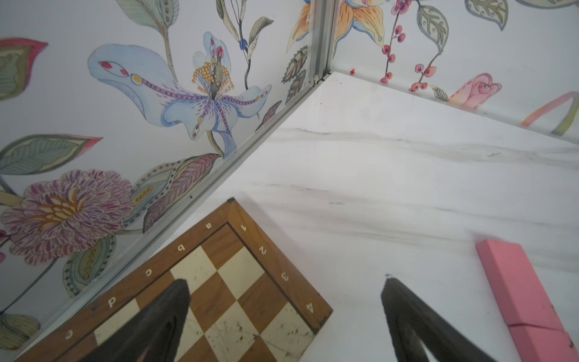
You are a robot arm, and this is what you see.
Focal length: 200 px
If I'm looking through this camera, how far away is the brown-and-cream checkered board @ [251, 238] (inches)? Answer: 6.6 inches
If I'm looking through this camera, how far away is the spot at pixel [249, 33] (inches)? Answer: 10.7 inches
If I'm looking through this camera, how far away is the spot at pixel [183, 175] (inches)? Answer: 10.7 inches
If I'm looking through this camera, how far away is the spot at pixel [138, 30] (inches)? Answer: 6.8 inches
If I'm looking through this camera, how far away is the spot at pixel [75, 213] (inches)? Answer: 7.4 inches
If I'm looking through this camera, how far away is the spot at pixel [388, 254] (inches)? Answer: 7.4 inches
